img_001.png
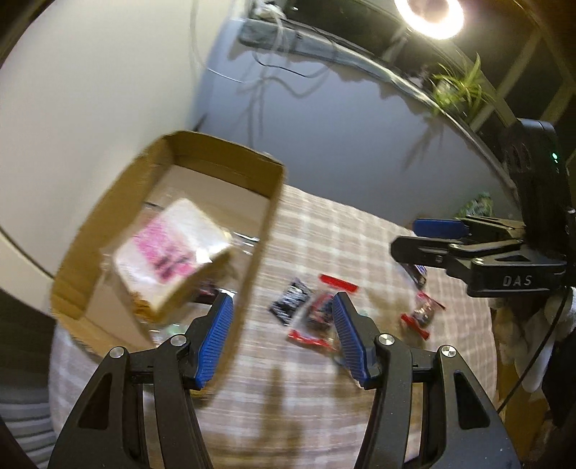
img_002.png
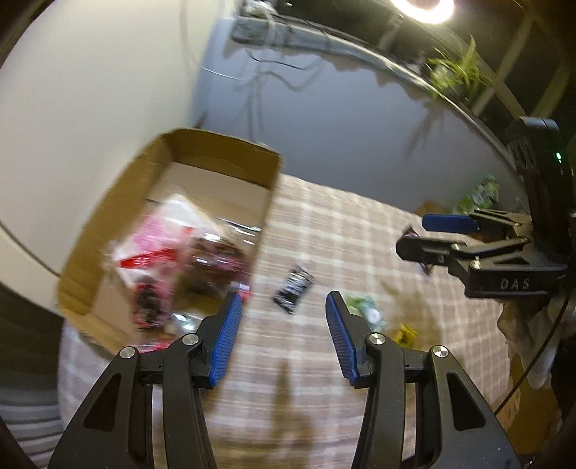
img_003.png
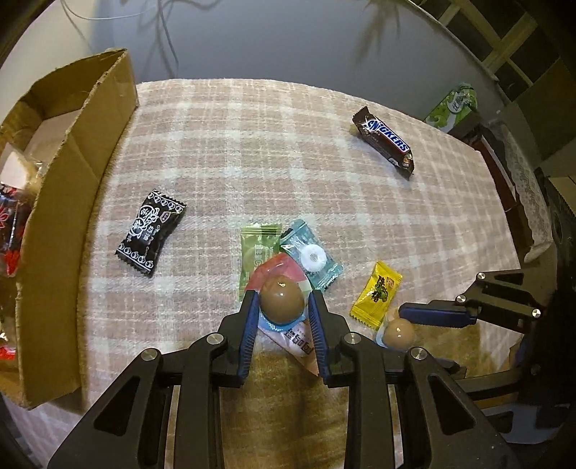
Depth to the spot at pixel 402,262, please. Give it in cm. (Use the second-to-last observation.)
30.3 centimetres

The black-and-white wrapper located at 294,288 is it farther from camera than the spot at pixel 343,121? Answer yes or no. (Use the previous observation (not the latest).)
No

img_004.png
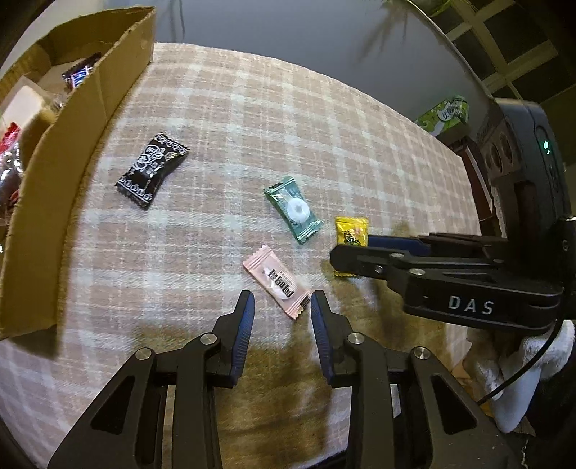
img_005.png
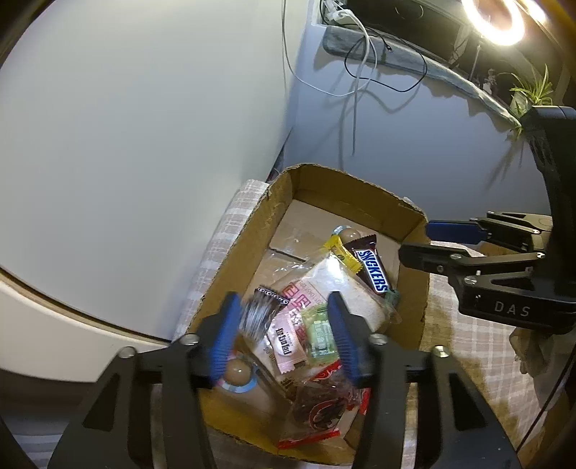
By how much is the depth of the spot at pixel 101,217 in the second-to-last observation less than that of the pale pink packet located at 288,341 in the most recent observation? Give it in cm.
4.5 centimetres

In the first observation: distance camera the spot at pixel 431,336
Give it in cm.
27.5 centimetres

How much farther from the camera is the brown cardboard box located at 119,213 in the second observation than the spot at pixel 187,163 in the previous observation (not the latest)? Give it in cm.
6.1 centimetres

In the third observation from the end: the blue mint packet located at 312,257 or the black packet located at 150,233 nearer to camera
The black packet

